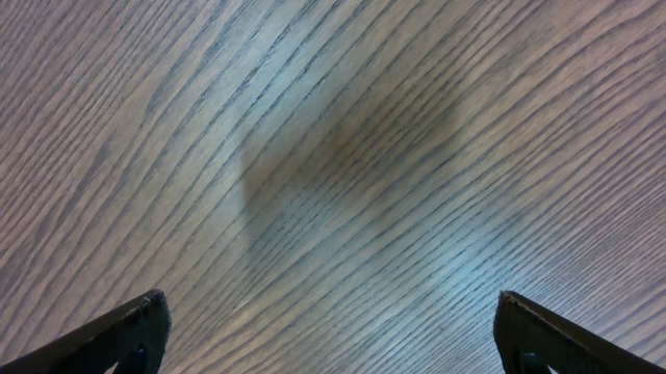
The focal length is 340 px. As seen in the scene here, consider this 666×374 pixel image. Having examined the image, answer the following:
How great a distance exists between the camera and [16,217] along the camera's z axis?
200 mm

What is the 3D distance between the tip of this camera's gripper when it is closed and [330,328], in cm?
13.2

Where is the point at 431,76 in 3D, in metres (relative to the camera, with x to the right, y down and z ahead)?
(0.053, -0.057, 0.176)

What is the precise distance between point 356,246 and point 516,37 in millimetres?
140

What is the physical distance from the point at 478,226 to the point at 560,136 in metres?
0.066

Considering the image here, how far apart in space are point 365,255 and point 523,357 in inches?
4.80

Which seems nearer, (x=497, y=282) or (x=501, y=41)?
(x=501, y=41)

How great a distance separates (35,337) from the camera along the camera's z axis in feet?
0.722

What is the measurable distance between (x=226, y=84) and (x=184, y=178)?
58mm

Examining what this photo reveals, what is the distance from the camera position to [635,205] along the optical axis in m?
0.191

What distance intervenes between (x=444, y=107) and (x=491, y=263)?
0.320 ft

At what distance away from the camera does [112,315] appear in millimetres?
75

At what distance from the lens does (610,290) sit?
204 mm

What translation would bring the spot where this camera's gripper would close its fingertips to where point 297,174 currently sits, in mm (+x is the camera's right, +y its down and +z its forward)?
(-18, -41, 95)

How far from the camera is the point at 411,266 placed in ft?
0.664

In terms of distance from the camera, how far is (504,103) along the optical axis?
17.8 centimetres

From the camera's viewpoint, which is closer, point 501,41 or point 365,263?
point 501,41

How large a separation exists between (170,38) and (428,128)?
0.143 metres

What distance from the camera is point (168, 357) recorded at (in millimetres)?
222

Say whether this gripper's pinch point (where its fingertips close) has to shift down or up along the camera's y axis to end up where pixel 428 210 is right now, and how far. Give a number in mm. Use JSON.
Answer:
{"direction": "up", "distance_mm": 21}

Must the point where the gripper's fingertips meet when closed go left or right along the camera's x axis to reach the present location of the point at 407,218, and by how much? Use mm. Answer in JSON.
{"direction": "right", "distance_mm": 45}

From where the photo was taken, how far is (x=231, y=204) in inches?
7.67

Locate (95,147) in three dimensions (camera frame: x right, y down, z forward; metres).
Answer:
(-0.132, -0.022, 0.188)

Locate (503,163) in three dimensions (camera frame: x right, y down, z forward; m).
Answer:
(0.096, -0.012, 0.186)
